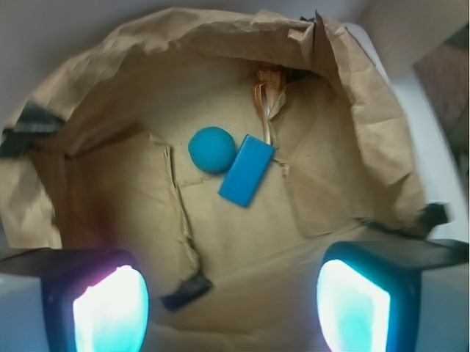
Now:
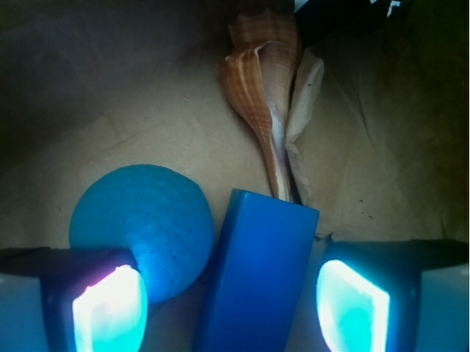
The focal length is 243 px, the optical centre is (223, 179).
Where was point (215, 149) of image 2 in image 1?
[244, 119]
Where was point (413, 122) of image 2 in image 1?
[342, 122]
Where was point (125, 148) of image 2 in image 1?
[210, 113]
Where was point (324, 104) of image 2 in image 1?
[298, 107]
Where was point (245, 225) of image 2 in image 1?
[245, 146]
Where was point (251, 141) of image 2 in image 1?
[260, 118]
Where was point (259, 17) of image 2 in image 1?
[266, 72]
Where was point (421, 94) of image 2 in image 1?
[346, 108]
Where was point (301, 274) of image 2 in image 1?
[262, 169]
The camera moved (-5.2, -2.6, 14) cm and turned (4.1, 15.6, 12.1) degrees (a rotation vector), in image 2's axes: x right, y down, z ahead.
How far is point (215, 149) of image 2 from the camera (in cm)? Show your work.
In image 1: (244, 119)
Lens distortion: small
Without the rotation = (244, 119) rotated by (-4.1, -15.6, -12.1) degrees = (166, 140)
Parallax in x = 166 - 215 = -49 px
Pixels from centre = 166 - 223 = -57 px
Depth = (focal length · move right - pixels from centre · move ahead) / parallax = (243 · (-5.2) - (-57) · 14) / (-49) = (-1263.6 - (-798)) / (-49) = -465.6 / (-49) = 9.5 cm
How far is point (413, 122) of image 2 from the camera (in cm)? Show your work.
In image 1: (342, 122)
Lens distortion: too large to triangulate
Depth by eye ≈ 10.5 cm
